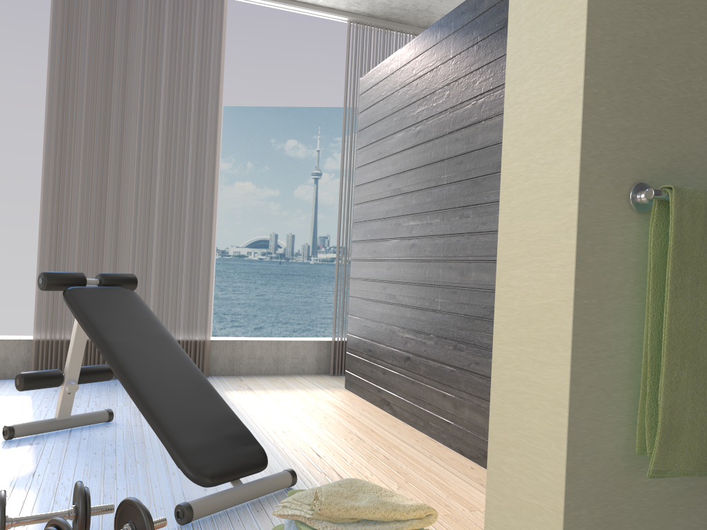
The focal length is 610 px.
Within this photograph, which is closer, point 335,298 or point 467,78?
point 467,78

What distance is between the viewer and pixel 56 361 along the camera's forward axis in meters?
4.00

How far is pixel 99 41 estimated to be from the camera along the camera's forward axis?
405cm

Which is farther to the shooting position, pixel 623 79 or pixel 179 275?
pixel 179 275

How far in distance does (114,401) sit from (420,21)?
11.5 feet

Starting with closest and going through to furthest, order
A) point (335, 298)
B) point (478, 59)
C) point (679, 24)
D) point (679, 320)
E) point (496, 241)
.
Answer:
point (679, 320)
point (679, 24)
point (496, 241)
point (478, 59)
point (335, 298)

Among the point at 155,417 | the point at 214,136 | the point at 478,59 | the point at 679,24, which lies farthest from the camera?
the point at 214,136

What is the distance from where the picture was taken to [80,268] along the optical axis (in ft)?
13.2

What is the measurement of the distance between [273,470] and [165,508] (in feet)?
1.71

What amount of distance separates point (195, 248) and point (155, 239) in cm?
27

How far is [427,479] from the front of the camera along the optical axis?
2.43 metres

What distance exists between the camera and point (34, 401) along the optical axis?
3392mm

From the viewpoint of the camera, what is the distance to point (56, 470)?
233cm

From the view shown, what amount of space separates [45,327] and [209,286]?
107cm

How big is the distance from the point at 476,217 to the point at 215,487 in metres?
1.57

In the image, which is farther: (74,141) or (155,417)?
(74,141)

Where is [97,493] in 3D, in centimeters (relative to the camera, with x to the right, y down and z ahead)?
(-89, 79, 213)

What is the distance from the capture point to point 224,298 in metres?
34.9

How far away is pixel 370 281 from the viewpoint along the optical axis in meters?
3.88

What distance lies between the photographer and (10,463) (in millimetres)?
2386

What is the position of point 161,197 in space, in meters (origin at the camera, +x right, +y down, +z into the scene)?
(-1.31, -0.46, 4.20)

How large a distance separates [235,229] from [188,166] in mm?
31061

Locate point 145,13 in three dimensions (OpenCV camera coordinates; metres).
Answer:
(-1.42, -1.71, 4.16)
